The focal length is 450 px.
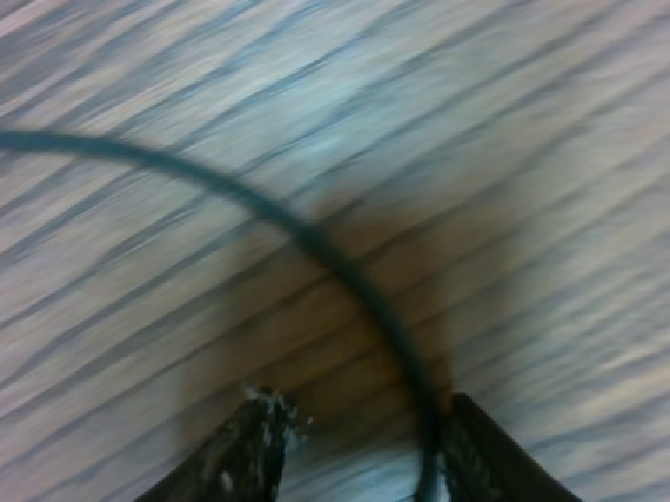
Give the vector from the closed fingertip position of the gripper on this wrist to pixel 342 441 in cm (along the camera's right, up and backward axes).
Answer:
(-0.5, -0.7, -0.4)

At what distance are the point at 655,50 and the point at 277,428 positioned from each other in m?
0.109

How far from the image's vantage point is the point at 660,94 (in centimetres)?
8.8

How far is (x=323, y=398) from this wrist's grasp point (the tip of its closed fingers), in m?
0.010

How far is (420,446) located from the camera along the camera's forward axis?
0.098 m

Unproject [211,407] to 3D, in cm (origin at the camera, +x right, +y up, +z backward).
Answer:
(-2.6, -3.4, -10.0)

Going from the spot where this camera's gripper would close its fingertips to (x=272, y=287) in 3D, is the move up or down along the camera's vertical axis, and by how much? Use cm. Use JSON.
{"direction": "up", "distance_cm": 2.7}

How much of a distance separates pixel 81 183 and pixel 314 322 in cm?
5.6

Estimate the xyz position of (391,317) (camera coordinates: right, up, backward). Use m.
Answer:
(0.012, -0.014, -0.096)

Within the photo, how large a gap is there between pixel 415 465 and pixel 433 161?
6.6 cm

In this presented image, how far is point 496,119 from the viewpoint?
9.1 centimetres

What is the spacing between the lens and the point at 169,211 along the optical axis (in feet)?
0.317

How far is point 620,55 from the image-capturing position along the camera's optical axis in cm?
8.8

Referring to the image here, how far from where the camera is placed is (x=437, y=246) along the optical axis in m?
0.094

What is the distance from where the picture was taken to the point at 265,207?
0.095 meters

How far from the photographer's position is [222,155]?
95 mm

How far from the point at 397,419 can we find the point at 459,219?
0.045 meters

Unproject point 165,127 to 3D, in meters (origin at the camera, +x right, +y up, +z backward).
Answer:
(-0.034, 0.025, -0.095)

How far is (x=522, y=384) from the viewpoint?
9.5 centimetres

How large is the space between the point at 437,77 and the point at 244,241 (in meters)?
0.052

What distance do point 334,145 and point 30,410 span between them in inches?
3.40

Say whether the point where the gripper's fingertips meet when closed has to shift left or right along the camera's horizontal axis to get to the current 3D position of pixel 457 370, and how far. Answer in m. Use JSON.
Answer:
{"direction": "right", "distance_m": 0.019}
